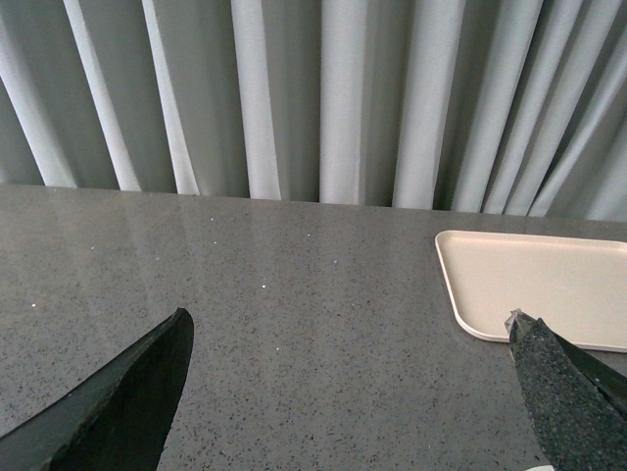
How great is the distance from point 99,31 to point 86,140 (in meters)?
0.220

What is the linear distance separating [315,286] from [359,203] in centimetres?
25.4

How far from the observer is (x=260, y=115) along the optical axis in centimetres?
61.2

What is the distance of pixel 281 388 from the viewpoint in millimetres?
360

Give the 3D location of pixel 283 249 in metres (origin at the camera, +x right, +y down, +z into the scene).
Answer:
(-0.042, 0.012, 0.566)

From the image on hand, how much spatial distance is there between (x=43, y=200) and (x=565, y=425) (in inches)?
32.98

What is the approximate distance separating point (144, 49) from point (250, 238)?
0.337m

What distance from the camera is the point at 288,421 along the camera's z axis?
13.05 inches

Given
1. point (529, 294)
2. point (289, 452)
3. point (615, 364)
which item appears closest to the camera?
point (289, 452)

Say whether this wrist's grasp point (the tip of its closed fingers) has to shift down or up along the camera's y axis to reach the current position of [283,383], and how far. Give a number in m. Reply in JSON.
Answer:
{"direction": "down", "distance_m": 0.111}

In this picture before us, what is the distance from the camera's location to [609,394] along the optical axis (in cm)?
7.0

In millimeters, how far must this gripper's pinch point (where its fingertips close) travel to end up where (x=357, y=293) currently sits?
382

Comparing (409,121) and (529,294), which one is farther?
(409,121)

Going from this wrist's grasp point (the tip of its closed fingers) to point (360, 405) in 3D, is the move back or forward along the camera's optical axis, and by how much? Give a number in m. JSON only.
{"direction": "forward", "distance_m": 0.244}

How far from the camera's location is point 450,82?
56.1cm

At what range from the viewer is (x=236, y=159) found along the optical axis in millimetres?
707

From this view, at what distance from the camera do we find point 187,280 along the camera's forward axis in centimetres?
50.0

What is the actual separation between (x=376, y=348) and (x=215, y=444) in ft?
0.585

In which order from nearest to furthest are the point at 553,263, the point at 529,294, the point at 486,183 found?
the point at 529,294 → the point at 553,263 → the point at 486,183

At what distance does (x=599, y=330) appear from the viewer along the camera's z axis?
0.424 metres

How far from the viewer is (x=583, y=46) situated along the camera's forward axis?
0.507m

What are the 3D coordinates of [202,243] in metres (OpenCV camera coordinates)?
(-0.163, 0.003, 0.577)

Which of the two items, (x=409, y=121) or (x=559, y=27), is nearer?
(x=559, y=27)

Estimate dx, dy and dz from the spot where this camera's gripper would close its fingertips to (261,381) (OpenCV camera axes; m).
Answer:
(-0.058, 0.110, 0.264)

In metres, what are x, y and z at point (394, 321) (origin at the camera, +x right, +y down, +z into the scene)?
(0.091, 0.089, 0.438)

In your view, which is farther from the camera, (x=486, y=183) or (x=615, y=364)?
(x=486, y=183)

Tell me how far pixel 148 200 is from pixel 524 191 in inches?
25.72
